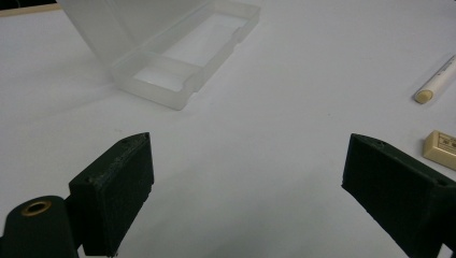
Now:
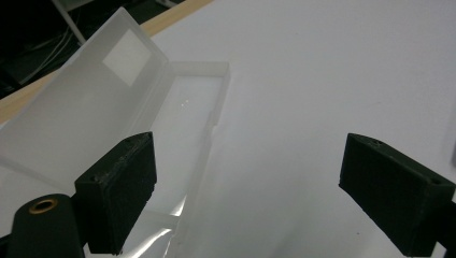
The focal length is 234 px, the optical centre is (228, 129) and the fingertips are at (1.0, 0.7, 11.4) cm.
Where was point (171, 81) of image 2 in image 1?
[208, 15]
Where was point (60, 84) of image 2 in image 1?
out of view
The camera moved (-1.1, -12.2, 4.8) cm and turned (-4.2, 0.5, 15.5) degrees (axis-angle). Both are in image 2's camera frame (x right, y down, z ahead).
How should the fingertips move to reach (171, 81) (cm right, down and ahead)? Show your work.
In image 1: (208, 15)
Lens distortion: small
With the camera's turn undone = (208, 15) rotated by (4.2, -0.5, -15.5) degrees = (172, 3)
Disparity in y = 3 − 81 = -78 px
Pixels from centre = 3 − 129 = -126 px
Depth = (focal length × move down − pixels from centre × move ahead) / disparity = (234 × (-12.2) − (-126) × 4.8) / (-78) = (-2854.8 − (-604.8)) / (-78) = -2250 / (-78) = 28.8 cm
Right of the camera = (x − centre x) × depth / focal length = (171 − 228) × 28.8 / 234 = -7.0 cm
Down from the camera = (y − centre y) × depth / focal length = (81 − 129) × 28.8 / 234 = -5.9 cm
Offset = (right, down, depth) − fingertips = (-7.0, -5.9, 28.8) − (1.0, 0.7, 11.4) = (-8.0, -6.6, 17.4) cm
Would closing now pinch that exact spot? no
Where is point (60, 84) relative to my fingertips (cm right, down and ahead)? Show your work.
In image 1: out of view, so can't triangulate
Depth by eye ≈ 17.2 cm
Right of the camera = (x − centre x) × depth / focal length = (60 − 228) × 17.2 / 234 = -12.3 cm
Down from the camera = (y − centre y) × depth / focal length = (84 − 129) × 17.2 / 234 = -3.3 cm
Offset = (right, down, depth) − fingertips = (-12.3, -3.3, 17.2) − (1.0, 0.7, 11.4) = (-13.3, -4.0, 5.8) cm
Would closing now pinch that exact spot? no
